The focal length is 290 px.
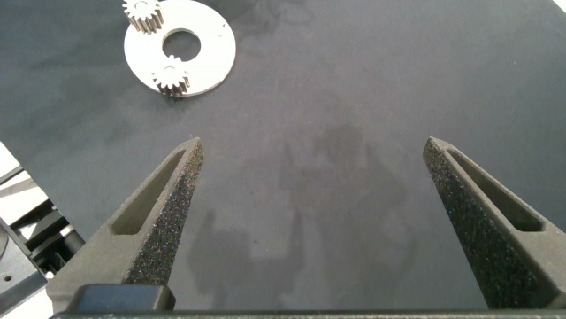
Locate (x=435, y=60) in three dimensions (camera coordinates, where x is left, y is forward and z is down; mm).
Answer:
(-229, 440, -153)

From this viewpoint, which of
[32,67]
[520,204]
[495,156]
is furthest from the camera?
[495,156]

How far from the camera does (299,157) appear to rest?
373 millimetres

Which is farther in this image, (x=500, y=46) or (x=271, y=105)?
(x=500, y=46)

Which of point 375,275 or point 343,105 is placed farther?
point 343,105

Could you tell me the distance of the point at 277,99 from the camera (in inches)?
15.15

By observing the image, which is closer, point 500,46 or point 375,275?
point 375,275

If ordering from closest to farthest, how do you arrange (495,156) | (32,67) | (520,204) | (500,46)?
(520,204)
(32,67)
(495,156)
(500,46)

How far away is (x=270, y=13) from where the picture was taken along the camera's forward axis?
1.350 feet

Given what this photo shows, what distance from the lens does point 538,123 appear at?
17.54 inches

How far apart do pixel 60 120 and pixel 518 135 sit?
630 millimetres

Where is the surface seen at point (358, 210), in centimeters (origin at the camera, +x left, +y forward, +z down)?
(-9.2, 37.0, 6.5)

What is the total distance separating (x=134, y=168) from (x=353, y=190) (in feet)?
0.887

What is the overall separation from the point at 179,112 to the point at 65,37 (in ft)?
0.568

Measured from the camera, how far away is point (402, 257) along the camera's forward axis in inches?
14.42

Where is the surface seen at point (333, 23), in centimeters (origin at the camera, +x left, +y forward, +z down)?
(-6.9, 42.5, -20.2)

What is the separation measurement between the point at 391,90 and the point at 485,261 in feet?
1.204

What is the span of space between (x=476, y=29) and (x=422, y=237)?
353 millimetres

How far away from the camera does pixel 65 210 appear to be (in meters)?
0.318

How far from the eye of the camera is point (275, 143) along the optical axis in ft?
1.219

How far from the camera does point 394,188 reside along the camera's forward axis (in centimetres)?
38.5

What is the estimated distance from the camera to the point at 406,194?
0.385 metres

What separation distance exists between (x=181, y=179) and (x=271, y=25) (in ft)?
1.203
